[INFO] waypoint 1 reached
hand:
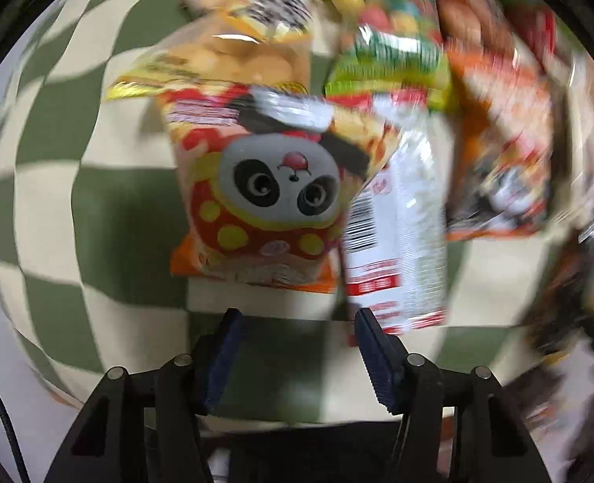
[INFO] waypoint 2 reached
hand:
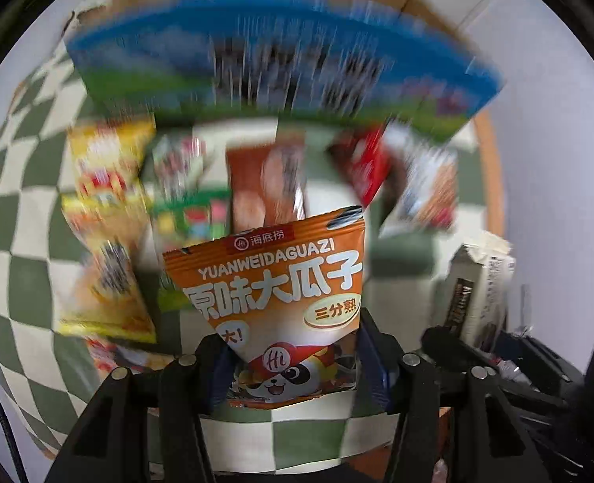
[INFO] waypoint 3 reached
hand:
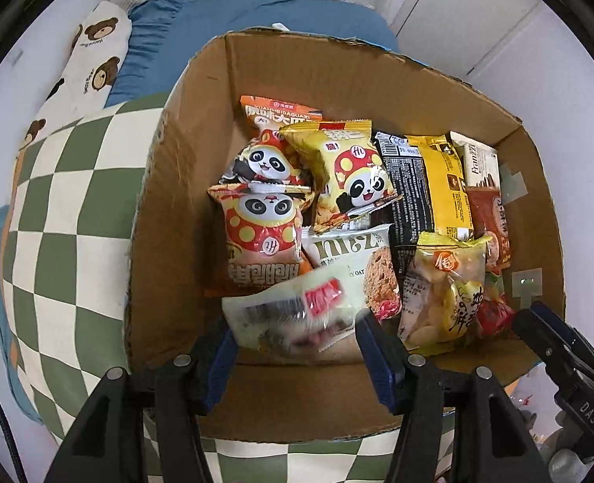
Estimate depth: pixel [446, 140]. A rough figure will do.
approximately 227 mm
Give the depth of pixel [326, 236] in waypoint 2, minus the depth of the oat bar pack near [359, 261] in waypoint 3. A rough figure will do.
-97 mm
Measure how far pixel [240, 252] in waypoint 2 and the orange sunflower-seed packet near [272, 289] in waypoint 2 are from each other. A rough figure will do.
approximately 17 mm
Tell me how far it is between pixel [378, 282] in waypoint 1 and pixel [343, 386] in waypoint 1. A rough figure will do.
approximately 76 mm
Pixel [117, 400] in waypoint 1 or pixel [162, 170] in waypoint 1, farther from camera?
pixel [162, 170] in waypoint 1
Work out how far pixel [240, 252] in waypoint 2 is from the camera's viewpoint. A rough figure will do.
approximately 75 mm
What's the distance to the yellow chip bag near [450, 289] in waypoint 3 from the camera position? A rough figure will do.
approximately 157 mm
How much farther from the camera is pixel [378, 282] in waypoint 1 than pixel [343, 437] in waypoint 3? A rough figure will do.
36 mm
